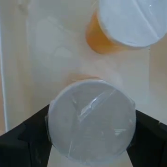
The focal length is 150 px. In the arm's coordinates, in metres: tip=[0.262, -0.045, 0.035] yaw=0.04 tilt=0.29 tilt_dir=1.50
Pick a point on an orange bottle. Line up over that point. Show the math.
Orange bottle: pixel (89, 118)
Where the gripper would land: (90, 109)
Gap right in the picture ≈ -0.005 m
Gap up in the picture ≈ 0.004 m
Picture right, in the arm's axes = (cos(yaw), sin(yaw)) = (cos(0.04), sin(0.04)) = (0.999, 0.040)
Picture up, in the arm's axes = (-sin(yaw), cos(yaw)) = (-0.040, 0.999)
Move = gap right × picture right + gap up × picture up = -0.005 × (0.999, 0.040) + 0.004 × (-0.040, 0.999) = (-0.005, 0.004) m
New position = tip + move = (0.262, -0.045) + (-0.005, 0.004) = (0.257, -0.041) m
Length of the move = √((-0.005)² + 0.004²) = 0.006 m
Lined up to begin with (within 0.02 m)? 0.006 < 0.02, so yes
